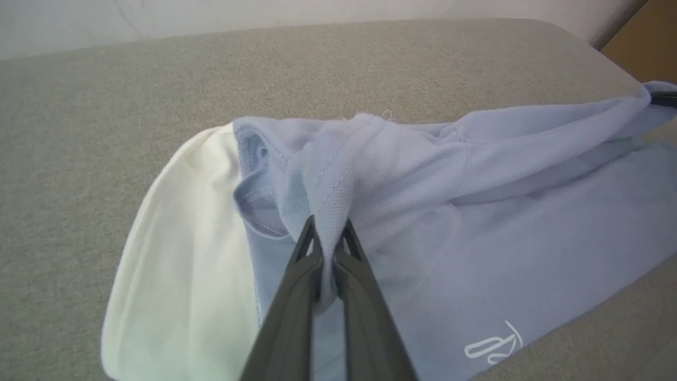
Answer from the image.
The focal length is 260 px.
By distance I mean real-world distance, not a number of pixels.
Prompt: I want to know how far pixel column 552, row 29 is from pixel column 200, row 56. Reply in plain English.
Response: My estimate is 55.8 cm.

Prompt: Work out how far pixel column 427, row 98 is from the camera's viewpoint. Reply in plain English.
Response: The camera is 26.2 cm from pixel column 427, row 98.

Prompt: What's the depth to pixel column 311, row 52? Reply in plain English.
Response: Depth: 29.2 cm.

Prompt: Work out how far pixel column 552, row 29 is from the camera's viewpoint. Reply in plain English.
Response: 42.8 cm.

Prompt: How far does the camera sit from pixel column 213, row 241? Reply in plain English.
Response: Roughly 15.9 cm.

